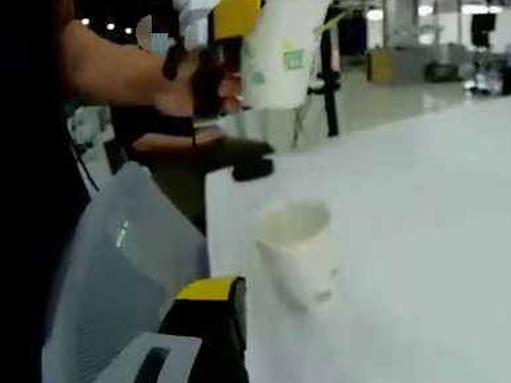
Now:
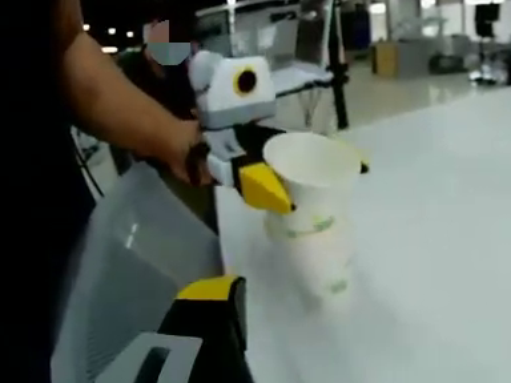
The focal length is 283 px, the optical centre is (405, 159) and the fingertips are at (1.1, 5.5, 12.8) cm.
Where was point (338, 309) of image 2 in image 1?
[324, 317]
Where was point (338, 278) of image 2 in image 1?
[323, 287]
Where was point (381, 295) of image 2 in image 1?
[371, 301]
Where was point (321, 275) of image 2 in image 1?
[307, 283]
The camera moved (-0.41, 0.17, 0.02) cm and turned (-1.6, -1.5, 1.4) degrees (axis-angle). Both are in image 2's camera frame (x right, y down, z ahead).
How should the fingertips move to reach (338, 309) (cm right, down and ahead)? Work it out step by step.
In image 1: (324, 317)
Lens distortion: too large to triangulate
Estimated depth ≈ 25.5 cm
Right of the camera ≈ -6.8 cm
Down from the camera ≈ 15.4 cm
Offset = (right, down, depth) − fingertips = (-6.8, 15.4, 25.5) − (1.1, 5.5, 12.8) = (-7.9, 9.9, 12.7) cm
Would the fingertips close on that exact spot? no
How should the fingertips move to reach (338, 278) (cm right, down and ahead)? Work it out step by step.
In image 1: (323, 287)
Lens distortion: too large to triangulate
Estimated depth ≈ 23.8 cm
Right of the camera ≈ -6.1 cm
Down from the camera ≈ 11.0 cm
Offset = (right, down, depth) − fingertips = (-6.1, 11.0, 23.8) − (1.1, 5.5, 12.8) = (-7.2, 5.5, 11.0) cm
Would the fingertips close on that exact spot? no
